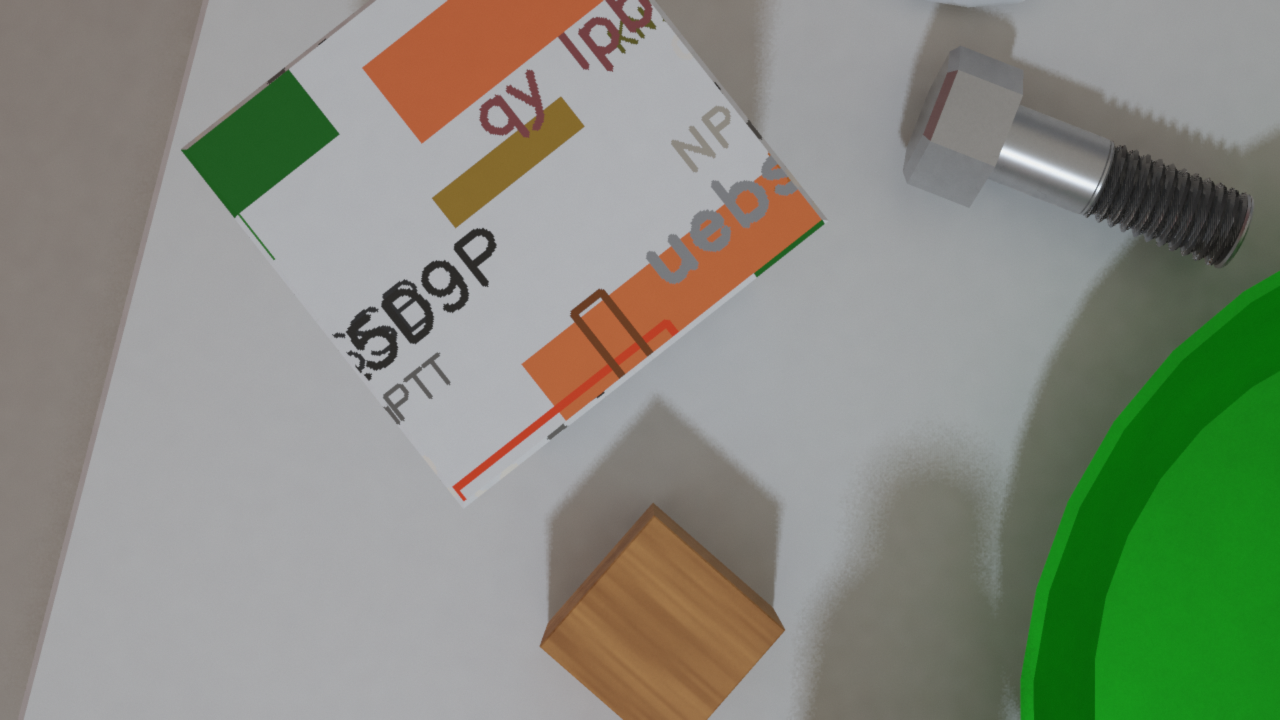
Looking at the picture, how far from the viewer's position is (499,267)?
0.273m

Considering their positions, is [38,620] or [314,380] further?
[38,620]

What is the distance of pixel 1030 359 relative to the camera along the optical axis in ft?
1.529

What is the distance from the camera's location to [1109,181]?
1.458ft

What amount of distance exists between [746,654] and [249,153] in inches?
7.84

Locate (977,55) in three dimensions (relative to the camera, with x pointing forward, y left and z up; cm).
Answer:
(44.8, -8.2, 7.4)

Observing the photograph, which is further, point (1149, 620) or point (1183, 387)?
point (1149, 620)

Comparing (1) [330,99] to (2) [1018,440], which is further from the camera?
(2) [1018,440]

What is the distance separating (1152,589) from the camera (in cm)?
46.2

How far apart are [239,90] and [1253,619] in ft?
0.938

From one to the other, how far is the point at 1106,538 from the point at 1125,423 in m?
0.038

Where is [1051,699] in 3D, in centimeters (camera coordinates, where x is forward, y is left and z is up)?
(43.2, -9.6, -7.9)

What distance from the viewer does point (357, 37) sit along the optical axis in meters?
0.273

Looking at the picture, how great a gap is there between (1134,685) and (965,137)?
0.471ft

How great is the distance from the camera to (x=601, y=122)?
0.273m

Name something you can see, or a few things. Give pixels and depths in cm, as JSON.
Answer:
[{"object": "block", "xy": [661, 626], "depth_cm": 42.6}]

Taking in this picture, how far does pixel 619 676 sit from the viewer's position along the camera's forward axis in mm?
426

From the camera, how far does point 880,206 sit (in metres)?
0.466
